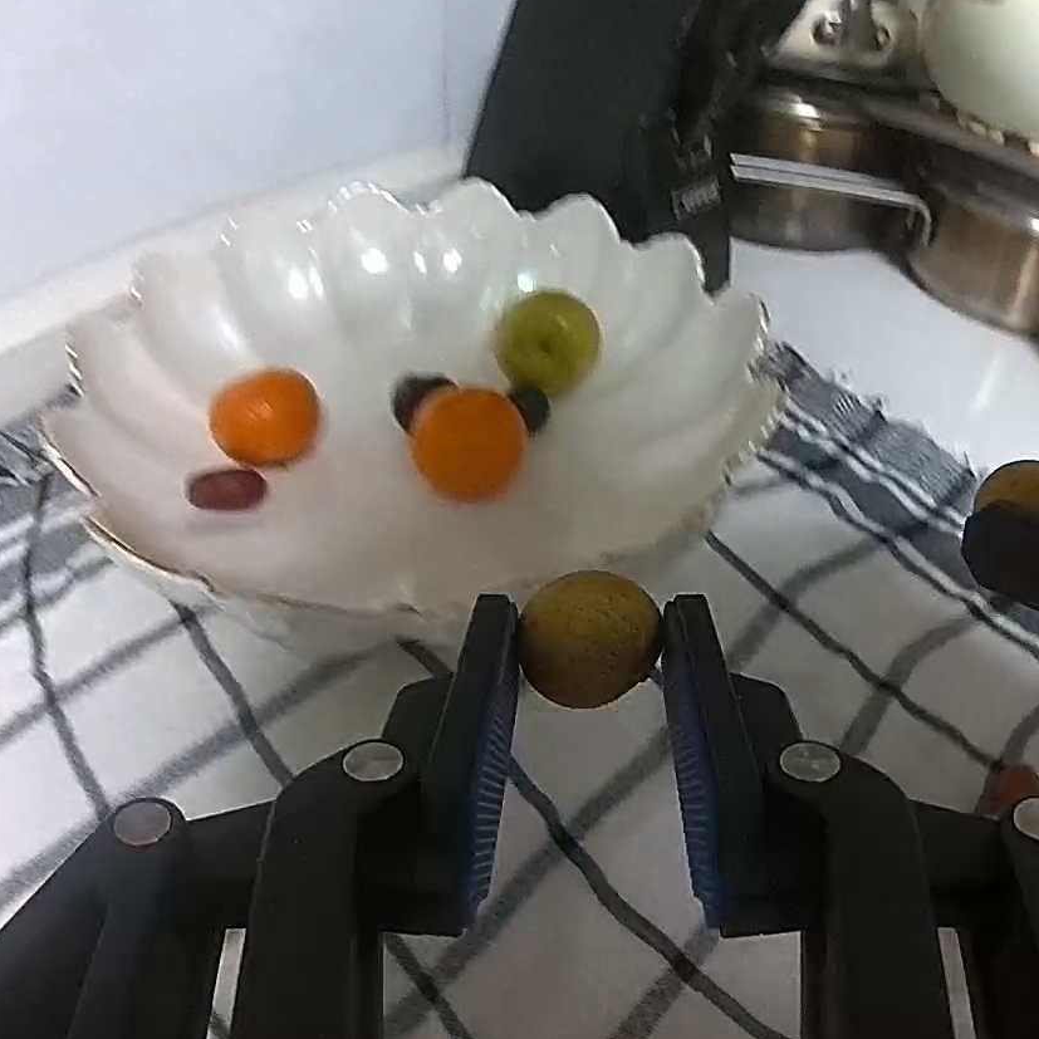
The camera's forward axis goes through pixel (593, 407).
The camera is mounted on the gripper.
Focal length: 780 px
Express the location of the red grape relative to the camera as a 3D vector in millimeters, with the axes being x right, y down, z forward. (-142, 27, 277)
